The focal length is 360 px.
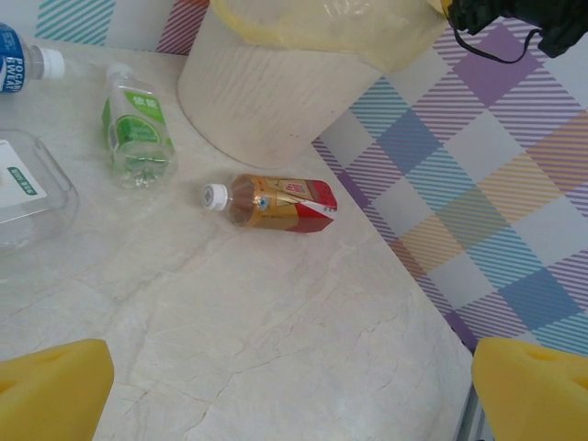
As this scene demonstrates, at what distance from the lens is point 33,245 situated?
0.30 metres

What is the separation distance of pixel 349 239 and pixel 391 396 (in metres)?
0.24

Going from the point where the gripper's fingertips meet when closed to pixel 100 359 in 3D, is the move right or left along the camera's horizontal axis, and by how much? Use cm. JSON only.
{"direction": "left", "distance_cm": 4.7}

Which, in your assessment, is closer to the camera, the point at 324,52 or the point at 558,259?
the point at 324,52

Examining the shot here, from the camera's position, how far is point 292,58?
1.316 feet

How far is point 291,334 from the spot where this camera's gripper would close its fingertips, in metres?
0.33

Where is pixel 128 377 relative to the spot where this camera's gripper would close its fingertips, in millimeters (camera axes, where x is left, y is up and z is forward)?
(130, -90, 196)

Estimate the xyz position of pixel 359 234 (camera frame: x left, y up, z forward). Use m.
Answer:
(-0.120, -0.022, 0.613)

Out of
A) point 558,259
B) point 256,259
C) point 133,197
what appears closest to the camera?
point 133,197

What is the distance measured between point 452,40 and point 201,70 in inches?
15.87

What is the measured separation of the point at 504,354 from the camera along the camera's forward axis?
0.08 metres

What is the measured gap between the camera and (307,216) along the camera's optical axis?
0.47 meters

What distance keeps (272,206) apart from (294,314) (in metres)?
0.13

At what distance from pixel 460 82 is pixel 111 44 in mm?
542

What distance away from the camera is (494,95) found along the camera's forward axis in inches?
22.20

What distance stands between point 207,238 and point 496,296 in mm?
532

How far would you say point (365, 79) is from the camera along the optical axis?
1.461 feet

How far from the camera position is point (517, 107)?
551 mm

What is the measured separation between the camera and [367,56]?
1.338 ft

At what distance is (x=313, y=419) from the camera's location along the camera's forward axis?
36.6cm

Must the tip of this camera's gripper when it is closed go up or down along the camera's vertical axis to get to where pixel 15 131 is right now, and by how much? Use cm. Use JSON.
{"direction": "up", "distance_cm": 10.9}

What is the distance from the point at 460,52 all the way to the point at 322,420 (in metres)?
0.57

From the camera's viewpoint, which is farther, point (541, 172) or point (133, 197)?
point (541, 172)

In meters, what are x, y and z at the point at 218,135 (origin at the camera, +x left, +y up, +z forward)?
(0.098, 0.120, 0.502)

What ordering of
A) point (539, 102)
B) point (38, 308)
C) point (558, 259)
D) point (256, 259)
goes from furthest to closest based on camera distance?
1. point (558, 259)
2. point (539, 102)
3. point (256, 259)
4. point (38, 308)

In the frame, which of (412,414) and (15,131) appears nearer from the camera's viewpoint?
(15,131)

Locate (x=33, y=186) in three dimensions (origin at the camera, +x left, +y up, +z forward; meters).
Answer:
(0.197, 0.027, 0.276)
